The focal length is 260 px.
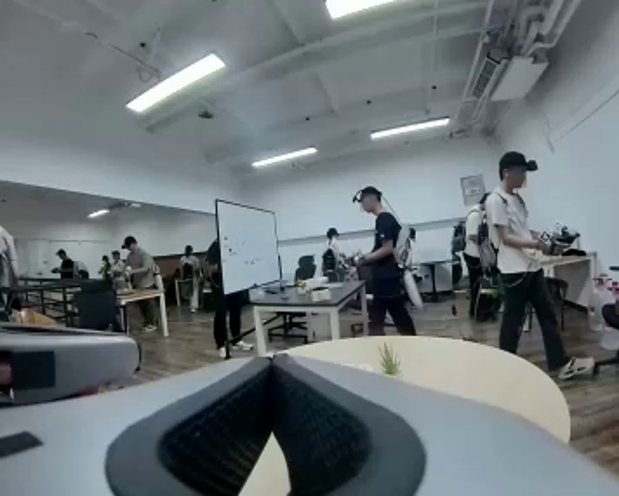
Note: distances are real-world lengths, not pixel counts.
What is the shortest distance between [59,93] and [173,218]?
2.956m

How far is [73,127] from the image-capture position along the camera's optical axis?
2256 millimetres

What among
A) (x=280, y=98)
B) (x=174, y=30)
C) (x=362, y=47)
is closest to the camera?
(x=174, y=30)

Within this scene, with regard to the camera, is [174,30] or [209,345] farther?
[209,345]

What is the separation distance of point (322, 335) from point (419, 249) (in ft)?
8.390

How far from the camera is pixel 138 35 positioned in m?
1.872

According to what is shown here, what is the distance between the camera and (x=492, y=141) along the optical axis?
4.365m

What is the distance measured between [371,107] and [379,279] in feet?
9.424

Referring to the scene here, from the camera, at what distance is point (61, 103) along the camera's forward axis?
2.051m

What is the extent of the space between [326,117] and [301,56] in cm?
147.9

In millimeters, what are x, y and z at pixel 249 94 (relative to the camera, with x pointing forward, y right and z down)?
(3166, -776, -2089)

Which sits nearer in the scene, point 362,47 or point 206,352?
point 362,47

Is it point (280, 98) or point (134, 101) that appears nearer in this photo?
point (134, 101)

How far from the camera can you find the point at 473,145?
175.87 inches

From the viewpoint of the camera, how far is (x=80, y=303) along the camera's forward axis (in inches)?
83.59

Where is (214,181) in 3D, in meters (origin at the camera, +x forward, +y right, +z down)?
(4.682, -1.794, -1.261)

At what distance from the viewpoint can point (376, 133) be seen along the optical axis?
370.1 centimetres

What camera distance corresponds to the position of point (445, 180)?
15.161 feet

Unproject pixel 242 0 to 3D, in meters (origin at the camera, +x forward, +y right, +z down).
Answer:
(1.842, -0.563, -2.358)

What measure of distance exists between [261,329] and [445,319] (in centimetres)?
261.8

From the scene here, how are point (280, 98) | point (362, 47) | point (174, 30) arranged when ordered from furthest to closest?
point (280, 98) → point (362, 47) → point (174, 30)

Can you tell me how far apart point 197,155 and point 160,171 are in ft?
3.010

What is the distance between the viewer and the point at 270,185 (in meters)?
5.366
